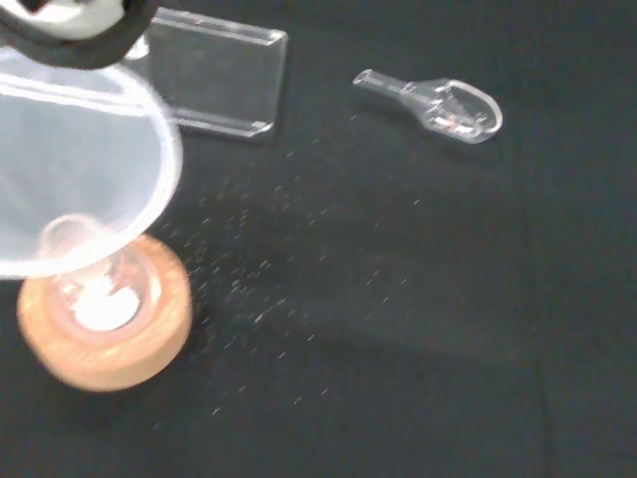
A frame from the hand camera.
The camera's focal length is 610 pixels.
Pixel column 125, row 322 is 3.1 cm above the work surface.
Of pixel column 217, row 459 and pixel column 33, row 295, pixel column 217, row 459 is lower.
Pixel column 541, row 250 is 0.0 cm above the work surface.
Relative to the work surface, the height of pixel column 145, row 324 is 3.0 cm.
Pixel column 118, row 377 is 1.7 cm above the work surface.
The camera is 31.8 cm above the work surface.
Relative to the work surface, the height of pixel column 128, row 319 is 3.1 cm.
